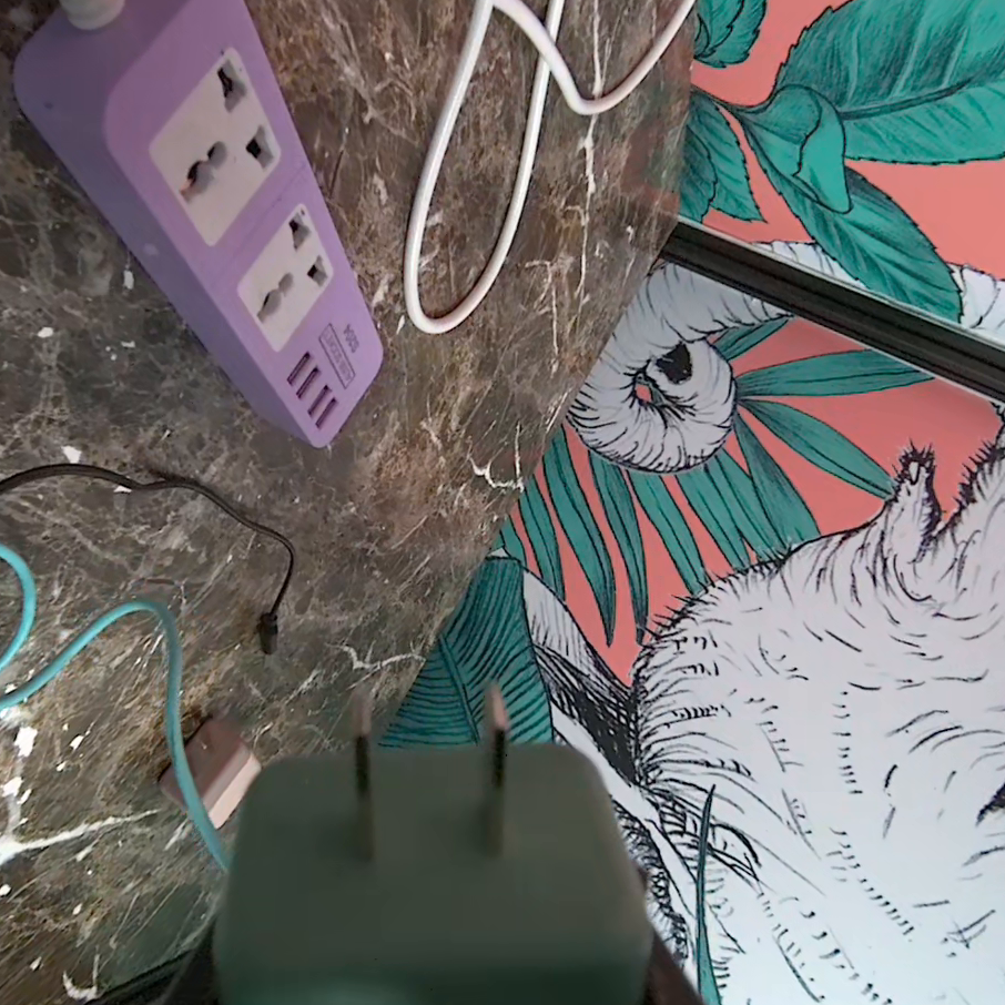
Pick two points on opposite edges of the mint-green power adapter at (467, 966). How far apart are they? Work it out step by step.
Real span: about 3.9 cm
Edge pixels: (215, 966), (646, 966)
Span in the image = 646 - 215 = 431 px
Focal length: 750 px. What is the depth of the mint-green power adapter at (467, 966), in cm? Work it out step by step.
Depth = focal length * real span / span in the image = 750 * 3.9 / 431 = 6.8 cm
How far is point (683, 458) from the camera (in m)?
0.770
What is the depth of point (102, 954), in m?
0.411
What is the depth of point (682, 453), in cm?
77.3
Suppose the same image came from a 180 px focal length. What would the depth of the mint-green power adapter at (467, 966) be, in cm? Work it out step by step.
Depth = focal length * real span / span in the image = 180 * 3.9 / 431 = 1.6 cm
